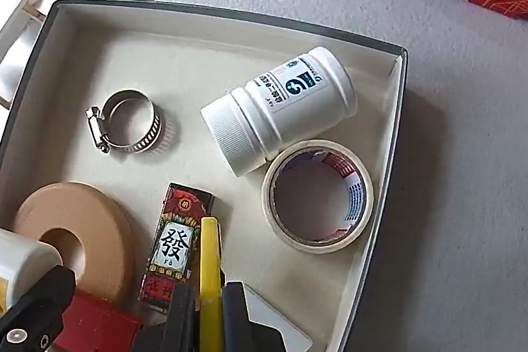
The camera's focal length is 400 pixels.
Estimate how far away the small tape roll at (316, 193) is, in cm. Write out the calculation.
Actual size ≈ 5.0 cm
Edge pixels: (277, 156), (357, 236)
Size in pixels = √((357 - 277)² + (236 - 156)²) = 113 px
Depth = focal length × actual size / size in pixels = 400 × 5.0 / 113 = 17.7 cm
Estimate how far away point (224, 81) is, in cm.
21.0
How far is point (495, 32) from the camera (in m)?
0.189
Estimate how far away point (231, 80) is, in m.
0.209
